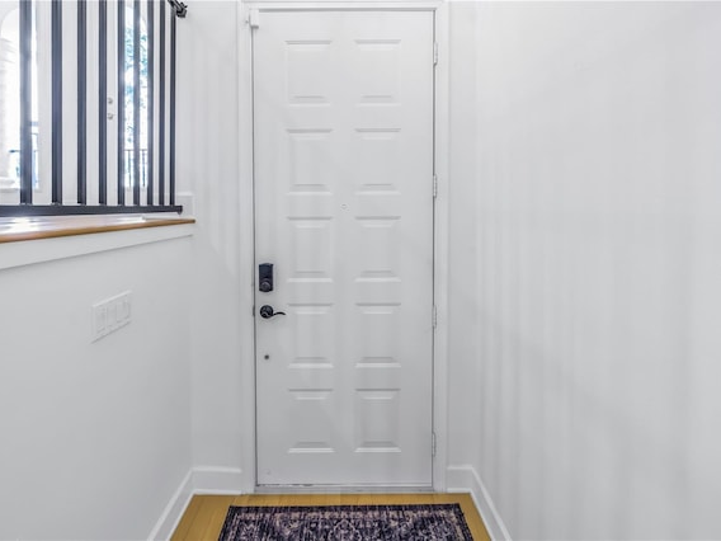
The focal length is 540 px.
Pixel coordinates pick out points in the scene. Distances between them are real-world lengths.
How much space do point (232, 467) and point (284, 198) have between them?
1326 mm

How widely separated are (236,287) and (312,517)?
1.10m

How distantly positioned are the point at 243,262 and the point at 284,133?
64 cm

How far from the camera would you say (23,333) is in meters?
1.18

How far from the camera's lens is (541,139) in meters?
1.73

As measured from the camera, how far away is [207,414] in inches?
104

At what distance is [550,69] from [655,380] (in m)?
1.01

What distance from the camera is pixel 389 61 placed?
2.55 metres

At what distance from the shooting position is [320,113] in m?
2.56

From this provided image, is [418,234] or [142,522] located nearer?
[142,522]

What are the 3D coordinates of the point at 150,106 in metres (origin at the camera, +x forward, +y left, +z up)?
(2.25, 0.87, 0.68)

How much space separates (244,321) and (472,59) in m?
1.64

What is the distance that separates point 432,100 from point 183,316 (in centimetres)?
153

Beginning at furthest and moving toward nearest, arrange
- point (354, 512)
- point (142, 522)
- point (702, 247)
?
point (354, 512), point (142, 522), point (702, 247)

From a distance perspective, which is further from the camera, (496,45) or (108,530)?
(496,45)

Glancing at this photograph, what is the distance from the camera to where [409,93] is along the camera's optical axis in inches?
101

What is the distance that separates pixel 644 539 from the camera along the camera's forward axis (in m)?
1.15

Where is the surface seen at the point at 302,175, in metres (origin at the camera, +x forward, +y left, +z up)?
(2.58, 0.27, 0.45)

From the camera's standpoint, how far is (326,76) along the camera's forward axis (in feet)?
8.39

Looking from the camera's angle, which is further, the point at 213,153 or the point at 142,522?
the point at 213,153

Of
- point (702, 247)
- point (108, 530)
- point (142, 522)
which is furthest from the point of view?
point (142, 522)

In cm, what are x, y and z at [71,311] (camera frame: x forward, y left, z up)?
(141, 75, -11)

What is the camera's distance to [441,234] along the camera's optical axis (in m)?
2.59
